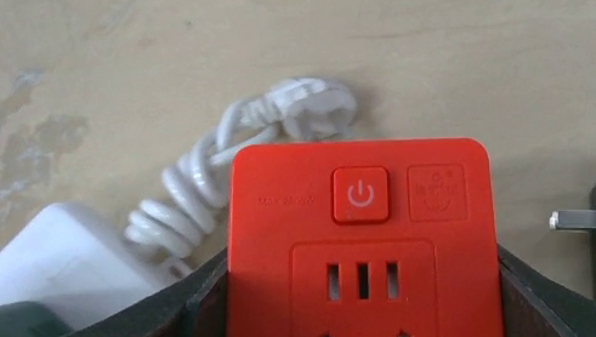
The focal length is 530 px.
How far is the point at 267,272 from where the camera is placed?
0.11m

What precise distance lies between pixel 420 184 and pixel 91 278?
0.534 ft

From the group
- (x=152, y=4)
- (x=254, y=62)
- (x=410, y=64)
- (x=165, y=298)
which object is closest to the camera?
(x=165, y=298)

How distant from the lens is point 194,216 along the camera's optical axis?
0.23 meters

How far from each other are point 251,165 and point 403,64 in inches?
5.74

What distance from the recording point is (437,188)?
0.11m

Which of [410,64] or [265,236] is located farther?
[410,64]

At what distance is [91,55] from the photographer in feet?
1.06

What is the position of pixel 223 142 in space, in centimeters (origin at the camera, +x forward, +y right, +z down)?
(21.9, -2.9, -1.1)

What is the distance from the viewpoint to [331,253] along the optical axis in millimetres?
112

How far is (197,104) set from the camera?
0.28m

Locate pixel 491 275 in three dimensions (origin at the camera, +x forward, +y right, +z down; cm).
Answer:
(10.7, 4.1, 2.3)

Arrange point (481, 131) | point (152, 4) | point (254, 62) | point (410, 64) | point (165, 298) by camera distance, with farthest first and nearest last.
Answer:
point (152, 4)
point (254, 62)
point (410, 64)
point (481, 131)
point (165, 298)

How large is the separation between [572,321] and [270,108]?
0.536 ft

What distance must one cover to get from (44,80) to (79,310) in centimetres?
16.6

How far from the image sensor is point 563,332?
3.07 inches

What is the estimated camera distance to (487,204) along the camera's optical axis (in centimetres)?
11.1

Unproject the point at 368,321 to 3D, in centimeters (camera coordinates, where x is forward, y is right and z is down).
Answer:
(10.8, 1.5, 3.1)

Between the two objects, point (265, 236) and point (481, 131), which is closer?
point (265, 236)

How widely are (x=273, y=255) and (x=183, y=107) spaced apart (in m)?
0.19

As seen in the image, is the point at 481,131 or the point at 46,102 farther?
the point at 46,102

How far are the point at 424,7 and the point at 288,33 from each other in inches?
2.79

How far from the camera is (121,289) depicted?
0.22m
